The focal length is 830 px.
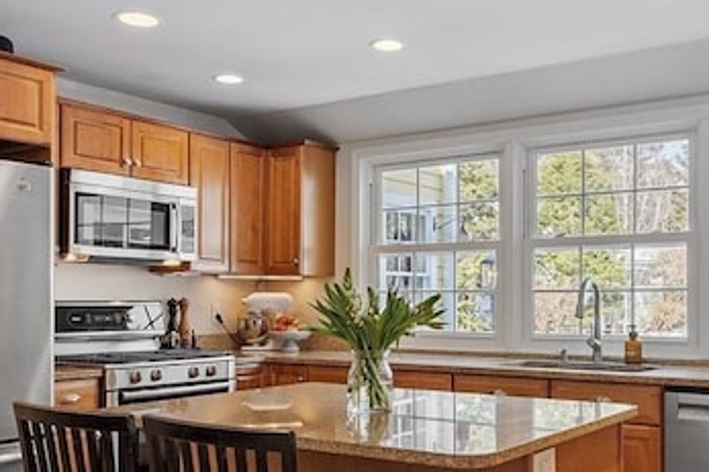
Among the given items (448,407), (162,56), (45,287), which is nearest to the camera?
(448,407)

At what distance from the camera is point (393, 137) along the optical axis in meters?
5.23

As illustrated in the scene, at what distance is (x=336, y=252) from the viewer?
17.8 feet

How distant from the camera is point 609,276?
436 cm

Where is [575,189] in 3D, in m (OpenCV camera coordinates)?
(1.22, -0.26, 4.53)

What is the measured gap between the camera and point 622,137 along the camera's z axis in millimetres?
4345

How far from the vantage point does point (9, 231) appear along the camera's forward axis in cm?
340

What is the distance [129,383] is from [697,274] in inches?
111

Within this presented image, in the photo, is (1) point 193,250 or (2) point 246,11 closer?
(2) point 246,11

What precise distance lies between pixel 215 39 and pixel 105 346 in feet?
6.06

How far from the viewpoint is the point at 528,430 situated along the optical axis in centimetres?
199

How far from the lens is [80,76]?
180 inches

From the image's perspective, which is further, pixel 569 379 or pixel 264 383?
pixel 264 383

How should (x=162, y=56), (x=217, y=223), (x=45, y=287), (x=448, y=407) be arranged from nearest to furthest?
(x=448, y=407), (x=45, y=287), (x=162, y=56), (x=217, y=223)

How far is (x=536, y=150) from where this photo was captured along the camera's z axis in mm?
4678

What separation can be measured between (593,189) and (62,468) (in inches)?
129

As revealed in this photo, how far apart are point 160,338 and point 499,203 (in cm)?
214

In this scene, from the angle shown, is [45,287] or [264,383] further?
[264,383]

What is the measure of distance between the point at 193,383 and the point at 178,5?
6.24ft

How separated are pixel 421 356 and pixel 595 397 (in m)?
1.37

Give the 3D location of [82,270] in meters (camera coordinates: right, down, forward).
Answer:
(-1.46, 0.20, 4.66)

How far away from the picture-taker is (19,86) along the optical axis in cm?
353

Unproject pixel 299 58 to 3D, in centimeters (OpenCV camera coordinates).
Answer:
(-26, -85, 415)
